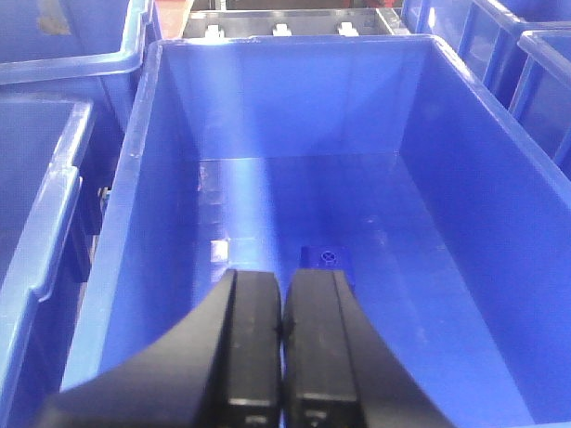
Question: I want to know how far the deep blue bin at [134, 234] is from the camera. (Unit: centimetres)
Don't guess: give 'skip' if it isn't shown.
Answer: 32.2 cm

